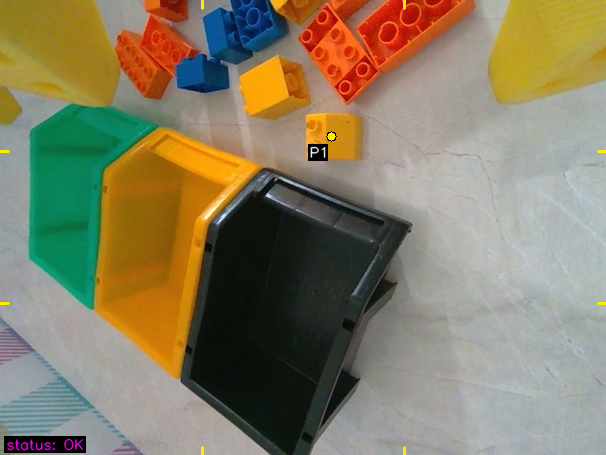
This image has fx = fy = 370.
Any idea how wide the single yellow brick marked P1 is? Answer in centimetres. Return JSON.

{"estimate_cm": 4.1}

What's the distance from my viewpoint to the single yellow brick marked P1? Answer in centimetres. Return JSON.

{"estimate_cm": 25.9}

